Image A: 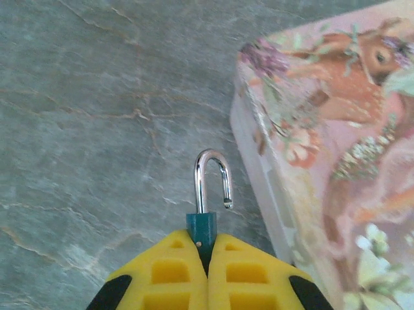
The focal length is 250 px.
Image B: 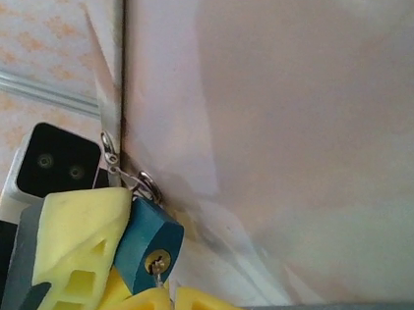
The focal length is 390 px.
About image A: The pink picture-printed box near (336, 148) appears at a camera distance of 0.113 meters.
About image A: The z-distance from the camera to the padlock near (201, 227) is 0.083 meters.
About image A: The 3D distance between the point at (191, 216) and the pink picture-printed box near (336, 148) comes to 0.073 meters.
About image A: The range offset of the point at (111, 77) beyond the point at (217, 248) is 0.135 meters.
